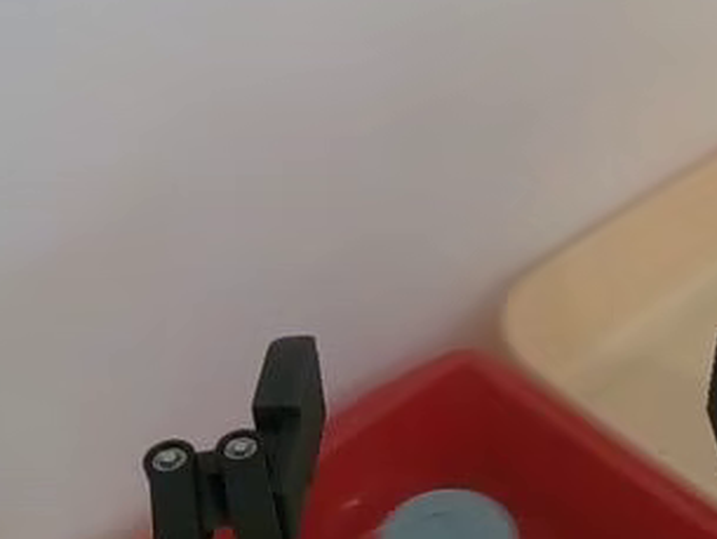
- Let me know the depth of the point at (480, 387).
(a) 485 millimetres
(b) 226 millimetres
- (a) 485 millimetres
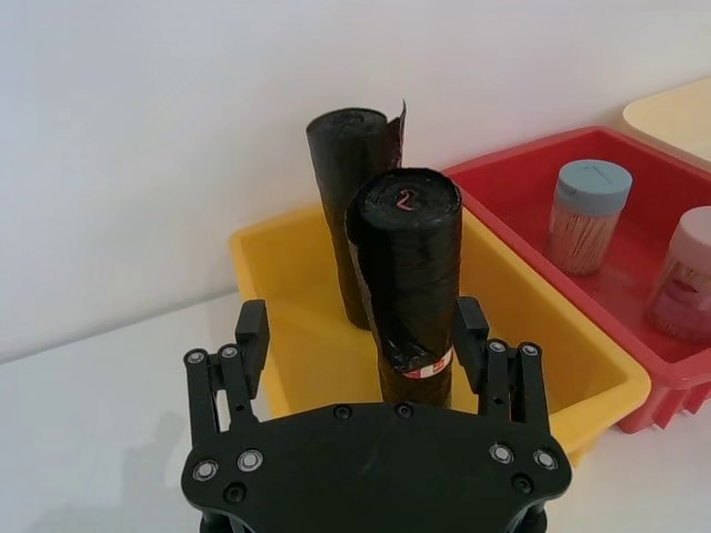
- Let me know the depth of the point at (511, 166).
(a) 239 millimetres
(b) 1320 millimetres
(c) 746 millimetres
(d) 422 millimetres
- (d) 422 millimetres
